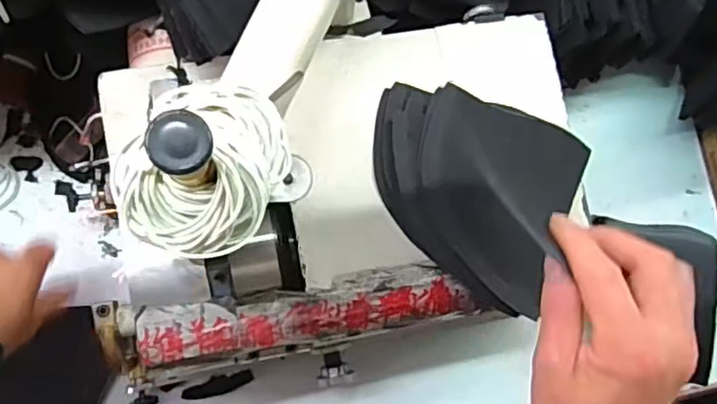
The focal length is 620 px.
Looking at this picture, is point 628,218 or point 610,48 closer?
point 610,48

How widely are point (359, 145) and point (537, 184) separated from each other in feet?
0.430

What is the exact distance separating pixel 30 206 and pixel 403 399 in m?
0.381

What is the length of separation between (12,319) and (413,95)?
0.313 m

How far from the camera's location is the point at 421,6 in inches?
20.56

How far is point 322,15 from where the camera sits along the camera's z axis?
0.348 m

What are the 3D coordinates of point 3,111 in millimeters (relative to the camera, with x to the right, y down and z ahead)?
(-320, -81, 548)

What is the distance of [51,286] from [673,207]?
22.61 inches

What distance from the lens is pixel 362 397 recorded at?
22.03 inches

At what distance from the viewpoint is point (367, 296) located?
436 mm

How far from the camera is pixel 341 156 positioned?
45.1 centimetres

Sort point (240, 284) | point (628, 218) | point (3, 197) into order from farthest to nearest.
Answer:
point (628, 218), point (3, 197), point (240, 284)

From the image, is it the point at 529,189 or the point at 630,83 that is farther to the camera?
the point at 630,83

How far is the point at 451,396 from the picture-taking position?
56.2cm

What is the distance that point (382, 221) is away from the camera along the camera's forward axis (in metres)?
0.448

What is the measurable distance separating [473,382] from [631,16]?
1.128 ft

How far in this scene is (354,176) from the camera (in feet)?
1.477

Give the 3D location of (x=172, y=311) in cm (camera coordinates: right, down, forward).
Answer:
(-12.7, 7.5, 41.6)

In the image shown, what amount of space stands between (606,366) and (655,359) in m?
0.020

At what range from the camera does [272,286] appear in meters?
0.428

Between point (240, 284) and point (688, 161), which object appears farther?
point (688, 161)

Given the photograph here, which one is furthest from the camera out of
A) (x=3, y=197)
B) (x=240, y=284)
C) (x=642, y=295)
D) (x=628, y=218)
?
(x=628, y=218)

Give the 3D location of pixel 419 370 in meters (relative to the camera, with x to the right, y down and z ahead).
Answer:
(0.056, 0.155, 0.565)
